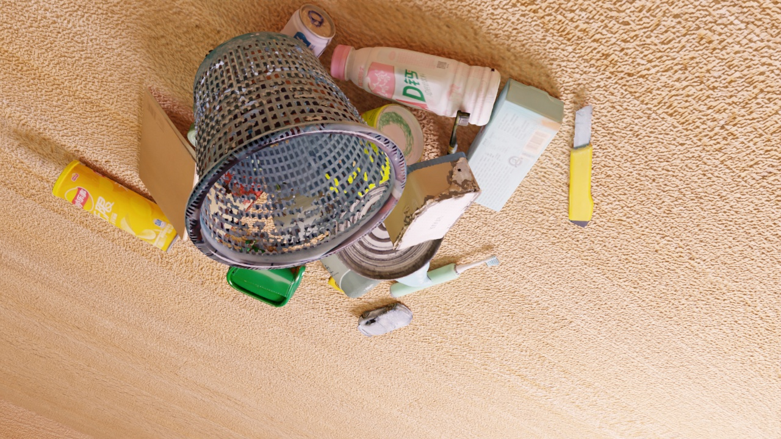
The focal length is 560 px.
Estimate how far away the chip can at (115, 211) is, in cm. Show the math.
Edges: (58, 176), (178, 237)
Physical span parallel to the image plane ≈ 23.7 cm
Span in the image = sqrt((178 - 58)^2 + (237 - 176)^2) = 135 px
Distance = focal length * physical span / span in the image = 560 * 23.7 / 135 = 98.3 cm
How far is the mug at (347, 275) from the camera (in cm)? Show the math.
Edges: (321, 259), (371, 289)
Physical span parallel to the image plane ≈ 9.4 cm
Span in the image = sqrt((371 - 321)^2 + (289 - 259)^2) = 58 px
Distance = focal length * physical span / span in the image = 560 * 9.4 / 58 = 90.8 cm
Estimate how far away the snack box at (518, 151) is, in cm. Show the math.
Edges: (542, 90), (477, 203)
Physical span parallel to the image plane ≈ 16.7 cm
Span in the image = sqrt((542 - 477)^2 + (203 - 90)^2) = 130 px
Distance = focal length * physical span / span in the image = 560 * 16.7 / 130 = 71.9 cm
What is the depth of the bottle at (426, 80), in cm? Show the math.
Edges: (333, 55), (495, 99)
Physical span parallel to the image plane ≈ 20.0 cm
Span in the image = sqrt((495 - 333)^2 + (99 - 55)^2) = 168 px
Distance = focal length * physical span / span in the image = 560 * 20.0 / 168 = 66.7 cm
